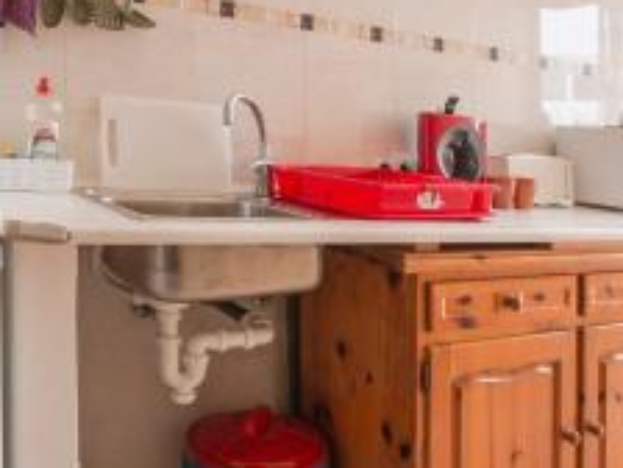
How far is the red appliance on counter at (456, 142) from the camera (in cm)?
209.6
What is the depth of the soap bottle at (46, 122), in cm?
165.1
